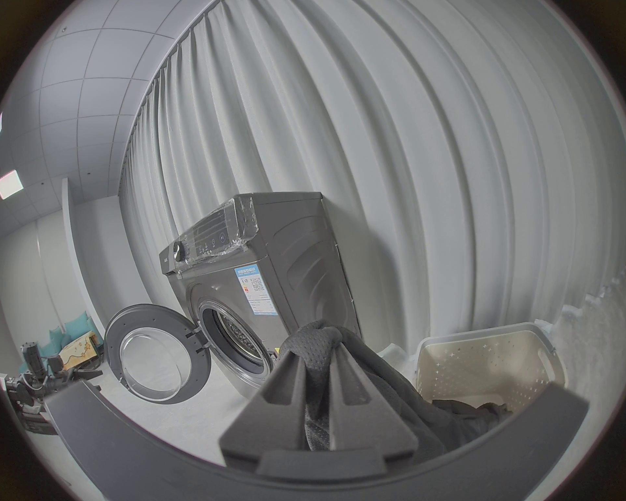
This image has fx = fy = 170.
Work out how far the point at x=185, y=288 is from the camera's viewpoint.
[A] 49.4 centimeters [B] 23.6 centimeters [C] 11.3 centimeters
A
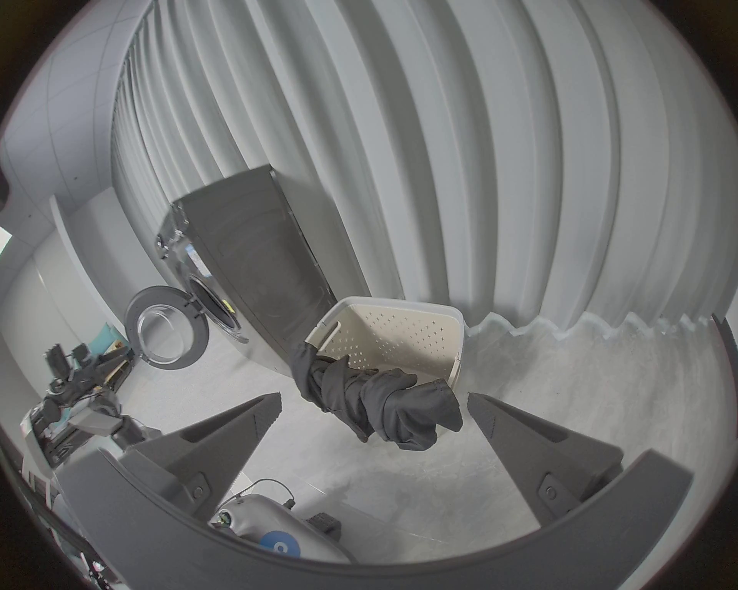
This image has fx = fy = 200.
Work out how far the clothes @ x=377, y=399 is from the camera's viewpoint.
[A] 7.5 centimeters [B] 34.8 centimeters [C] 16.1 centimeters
B
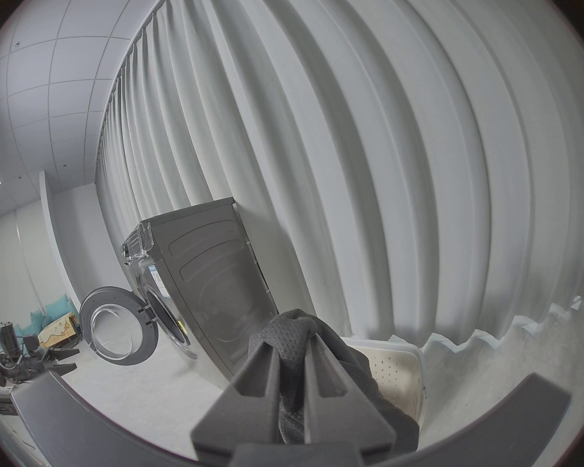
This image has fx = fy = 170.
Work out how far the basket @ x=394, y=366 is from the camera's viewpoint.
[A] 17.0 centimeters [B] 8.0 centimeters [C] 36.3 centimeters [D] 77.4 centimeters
C
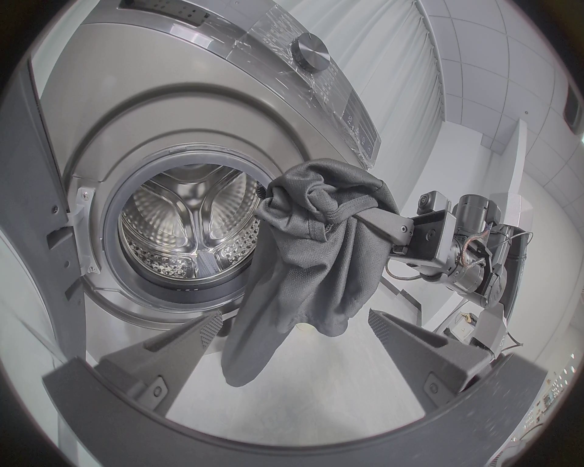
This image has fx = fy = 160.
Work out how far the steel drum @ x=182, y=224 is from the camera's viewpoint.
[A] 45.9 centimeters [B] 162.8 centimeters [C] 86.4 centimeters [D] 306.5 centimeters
A
